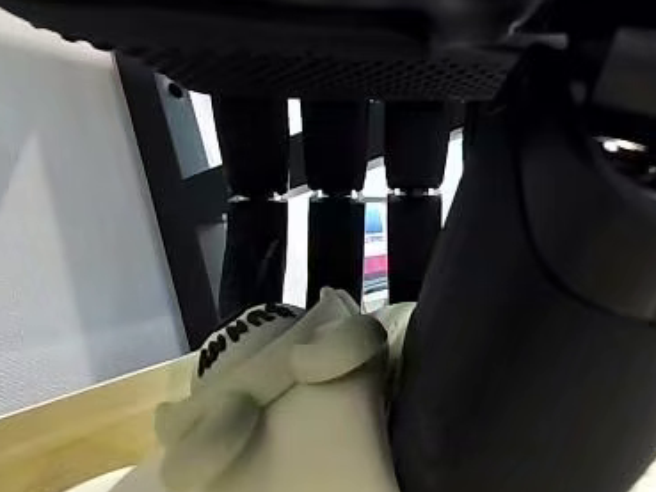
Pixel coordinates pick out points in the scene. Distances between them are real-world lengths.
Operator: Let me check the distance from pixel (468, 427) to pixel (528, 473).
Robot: 0.3 inches
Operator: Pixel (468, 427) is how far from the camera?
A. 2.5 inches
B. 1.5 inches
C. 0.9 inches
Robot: A
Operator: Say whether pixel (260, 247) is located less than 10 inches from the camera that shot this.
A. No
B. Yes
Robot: B
